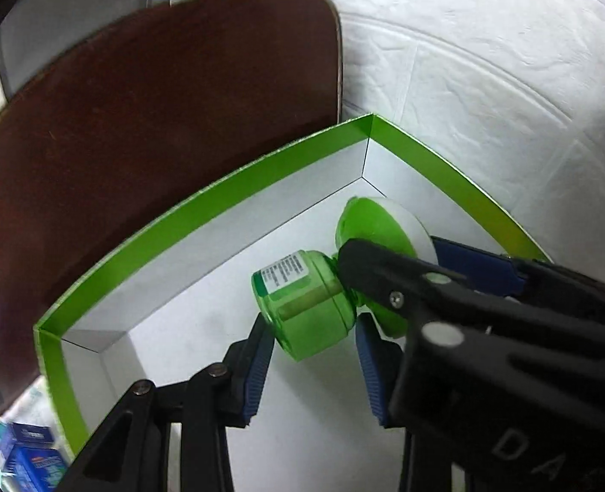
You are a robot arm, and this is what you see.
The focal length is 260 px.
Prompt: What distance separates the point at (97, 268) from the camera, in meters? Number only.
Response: 0.112

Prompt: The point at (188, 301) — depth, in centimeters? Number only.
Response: 17.2

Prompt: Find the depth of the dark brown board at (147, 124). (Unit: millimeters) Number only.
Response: 96

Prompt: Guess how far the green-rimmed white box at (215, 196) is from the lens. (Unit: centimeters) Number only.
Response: 14.1

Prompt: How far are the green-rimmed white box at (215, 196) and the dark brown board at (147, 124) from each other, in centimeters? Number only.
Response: 5.8

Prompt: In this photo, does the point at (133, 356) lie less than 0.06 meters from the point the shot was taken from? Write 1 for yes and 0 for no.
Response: 0

